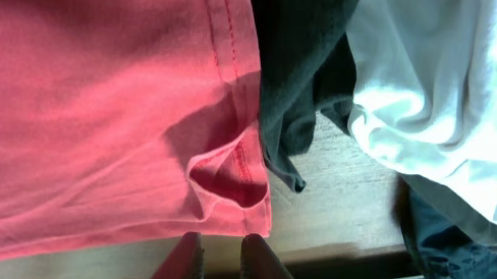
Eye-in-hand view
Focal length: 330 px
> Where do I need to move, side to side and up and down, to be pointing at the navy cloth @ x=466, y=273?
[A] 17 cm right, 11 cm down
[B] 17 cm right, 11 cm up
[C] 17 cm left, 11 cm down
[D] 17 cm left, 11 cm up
A
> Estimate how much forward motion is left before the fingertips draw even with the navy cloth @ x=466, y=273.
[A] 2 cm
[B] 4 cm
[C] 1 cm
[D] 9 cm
D
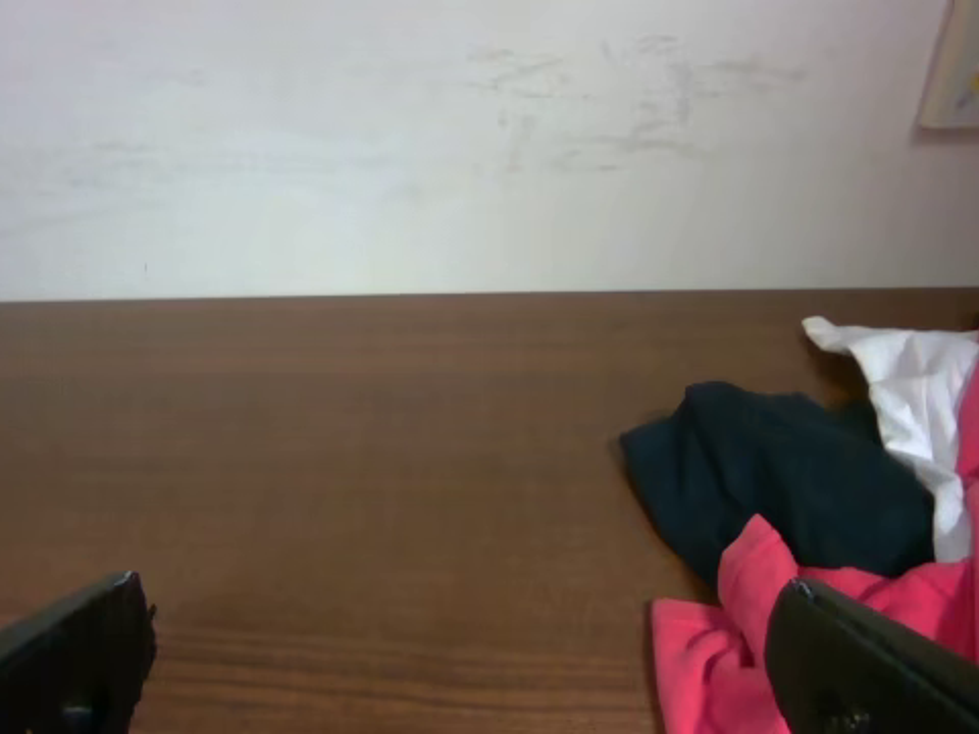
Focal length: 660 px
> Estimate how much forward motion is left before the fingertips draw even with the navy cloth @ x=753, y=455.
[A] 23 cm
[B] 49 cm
A
